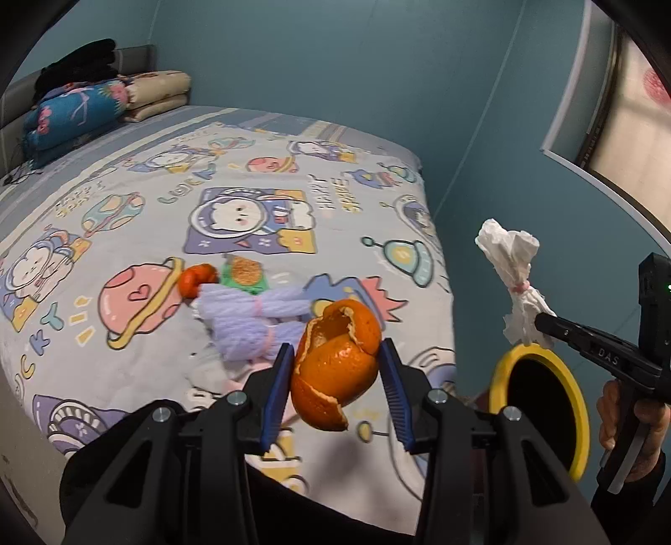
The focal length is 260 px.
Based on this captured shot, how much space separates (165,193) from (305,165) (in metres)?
0.43

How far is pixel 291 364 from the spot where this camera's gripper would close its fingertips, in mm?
29

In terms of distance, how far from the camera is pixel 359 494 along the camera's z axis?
0.667 feet

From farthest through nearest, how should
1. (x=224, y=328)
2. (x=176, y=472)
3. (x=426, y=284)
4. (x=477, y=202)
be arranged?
(x=477, y=202)
(x=426, y=284)
(x=224, y=328)
(x=176, y=472)

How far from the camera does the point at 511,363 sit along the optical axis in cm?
29.7

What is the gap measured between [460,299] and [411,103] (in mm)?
1213

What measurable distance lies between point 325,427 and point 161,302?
1.058ft

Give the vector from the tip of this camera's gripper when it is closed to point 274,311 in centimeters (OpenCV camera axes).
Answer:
(-7.6, -0.2, 18.3)

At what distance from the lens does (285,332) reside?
28.3cm

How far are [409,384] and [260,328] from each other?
21.0 cm

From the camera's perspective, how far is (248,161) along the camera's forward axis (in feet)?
2.29

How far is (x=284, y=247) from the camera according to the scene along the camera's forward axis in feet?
1.50

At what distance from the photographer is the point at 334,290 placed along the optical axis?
1.346ft

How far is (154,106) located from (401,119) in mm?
1614

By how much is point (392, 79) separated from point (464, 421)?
1.74 m

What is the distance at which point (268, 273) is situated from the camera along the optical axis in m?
0.40

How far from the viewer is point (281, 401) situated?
0.291 ft

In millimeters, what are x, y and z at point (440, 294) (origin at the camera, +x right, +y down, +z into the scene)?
(201, 19, 470)

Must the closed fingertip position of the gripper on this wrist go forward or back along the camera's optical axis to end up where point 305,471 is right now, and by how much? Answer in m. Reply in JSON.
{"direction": "forward", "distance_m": 0.080}

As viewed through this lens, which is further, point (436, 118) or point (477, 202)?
point (436, 118)

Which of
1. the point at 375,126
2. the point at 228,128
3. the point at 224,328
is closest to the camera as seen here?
the point at 224,328

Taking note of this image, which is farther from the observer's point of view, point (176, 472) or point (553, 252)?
point (553, 252)

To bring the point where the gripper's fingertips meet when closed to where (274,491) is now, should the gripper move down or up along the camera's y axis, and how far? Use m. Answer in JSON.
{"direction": "down", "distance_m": 0.148}

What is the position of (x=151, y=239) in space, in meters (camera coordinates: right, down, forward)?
(-0.345, -0.086, 0.388)

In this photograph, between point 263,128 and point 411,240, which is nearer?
point 411,240

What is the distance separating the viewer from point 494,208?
950mm

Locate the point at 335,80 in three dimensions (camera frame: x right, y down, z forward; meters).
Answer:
(-0.003, -1.289, 1.245)
